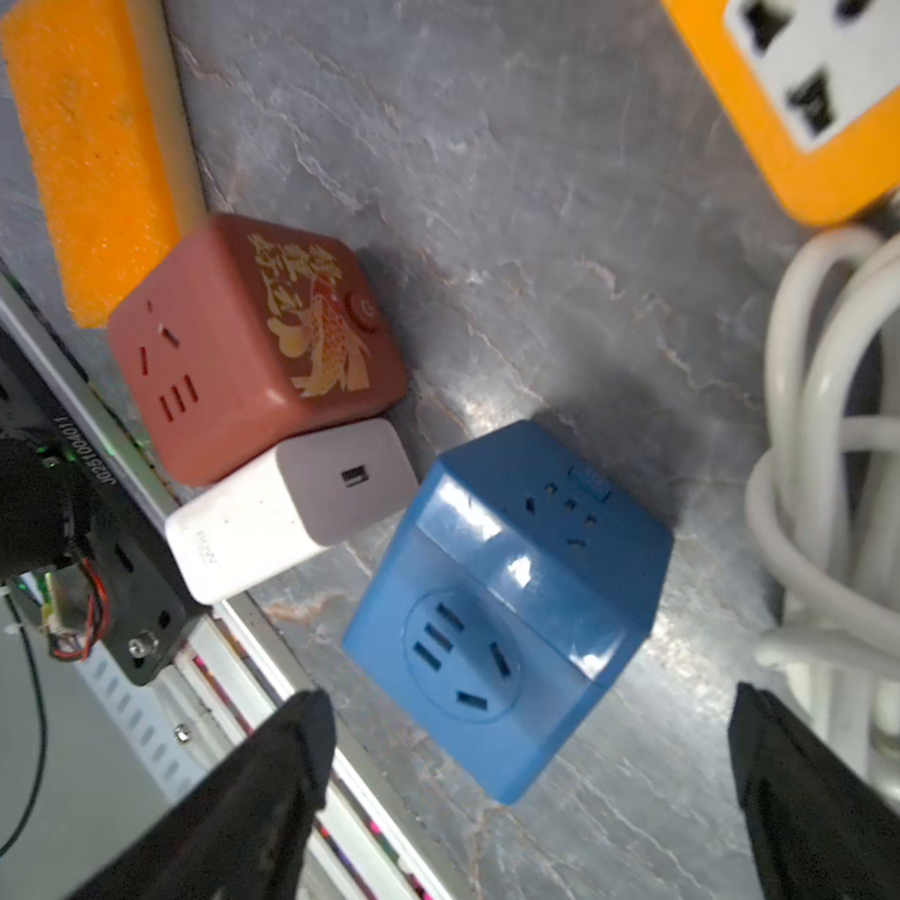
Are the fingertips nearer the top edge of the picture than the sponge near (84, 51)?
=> no
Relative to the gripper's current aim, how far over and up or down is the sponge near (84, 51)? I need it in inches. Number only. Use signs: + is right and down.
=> (-6.4, -4.9)
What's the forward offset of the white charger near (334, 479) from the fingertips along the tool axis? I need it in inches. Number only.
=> 2.7
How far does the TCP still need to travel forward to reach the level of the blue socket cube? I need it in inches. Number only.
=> 0.8
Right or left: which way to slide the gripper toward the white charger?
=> left
